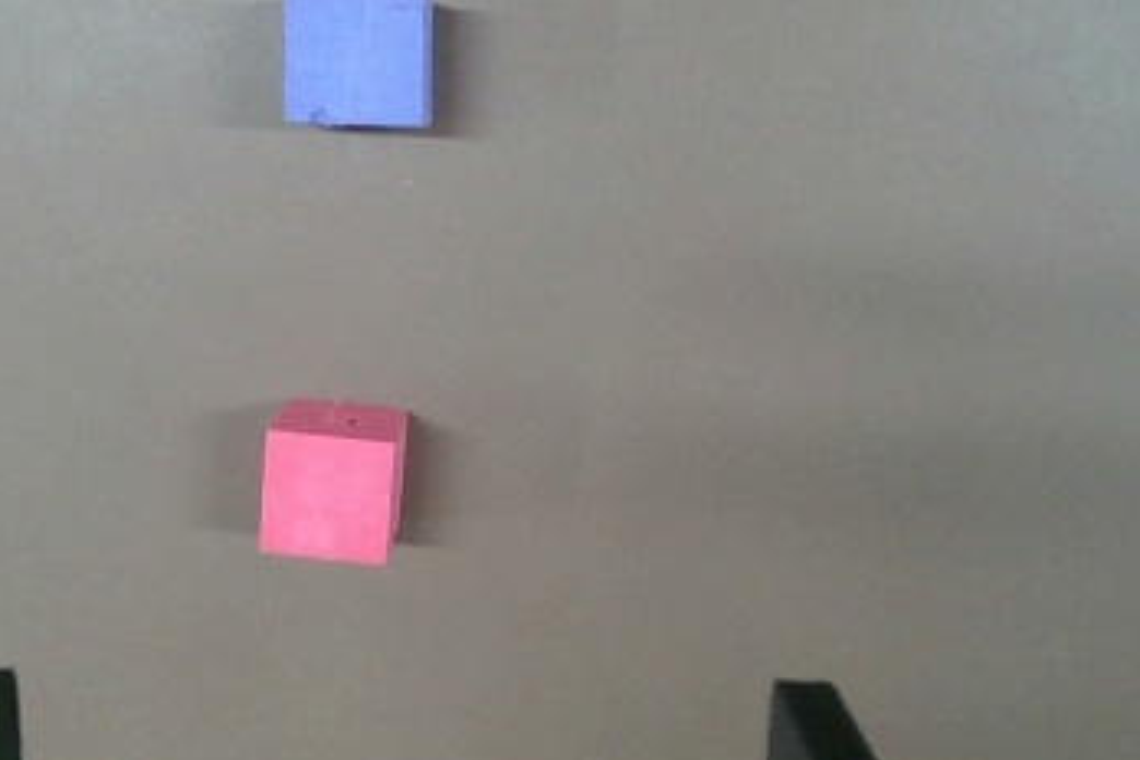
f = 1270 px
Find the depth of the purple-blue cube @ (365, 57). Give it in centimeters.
55.8 centimeters
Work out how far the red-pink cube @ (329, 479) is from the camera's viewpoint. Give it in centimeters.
58.5 centimeters
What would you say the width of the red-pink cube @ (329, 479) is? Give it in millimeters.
67 millimeters
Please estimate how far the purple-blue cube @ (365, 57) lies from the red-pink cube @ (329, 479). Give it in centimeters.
19.3 centimeters
